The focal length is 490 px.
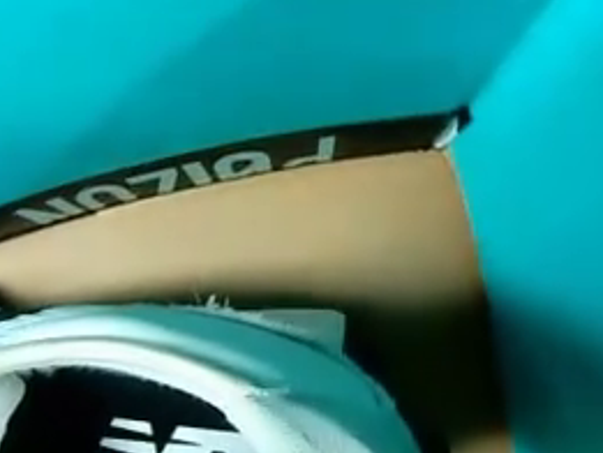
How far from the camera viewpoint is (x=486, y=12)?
0.310 ft

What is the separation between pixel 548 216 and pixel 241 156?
95mm

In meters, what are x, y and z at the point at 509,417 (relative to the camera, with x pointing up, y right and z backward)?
(-0.067, 0.075, -0.155)

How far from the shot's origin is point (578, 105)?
0.091m

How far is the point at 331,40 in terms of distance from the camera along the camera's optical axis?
0.333 ft

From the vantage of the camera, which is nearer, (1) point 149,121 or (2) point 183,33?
(2) point 183,33

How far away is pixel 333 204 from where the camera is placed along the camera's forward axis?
7.00 inches

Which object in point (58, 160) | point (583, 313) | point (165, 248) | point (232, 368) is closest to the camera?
point (232, 368)

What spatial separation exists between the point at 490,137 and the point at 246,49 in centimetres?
8.0

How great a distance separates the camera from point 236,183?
180 mm

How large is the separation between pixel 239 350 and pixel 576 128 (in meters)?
0.084

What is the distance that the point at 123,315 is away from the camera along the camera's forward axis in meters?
0.088

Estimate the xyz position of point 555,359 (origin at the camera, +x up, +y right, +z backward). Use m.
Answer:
(-0.035, 0.070, -0.119)

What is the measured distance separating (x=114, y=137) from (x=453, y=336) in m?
0.129

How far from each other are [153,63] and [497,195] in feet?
0.348

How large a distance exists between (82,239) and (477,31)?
15.4cm

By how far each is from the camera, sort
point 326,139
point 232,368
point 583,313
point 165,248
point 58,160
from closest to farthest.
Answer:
1. point 232,368
2. point 583,313
3. point 58,160
4. point 326,139
5. point 165,248

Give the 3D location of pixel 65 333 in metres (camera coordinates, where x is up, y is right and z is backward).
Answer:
(-0.019, -0.046, -0.084)

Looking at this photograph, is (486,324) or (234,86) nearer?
(234,86)

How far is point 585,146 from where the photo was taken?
0.301 feet

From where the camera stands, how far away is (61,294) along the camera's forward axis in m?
0.174

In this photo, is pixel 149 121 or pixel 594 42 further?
pixel 149 121

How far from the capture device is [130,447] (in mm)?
120
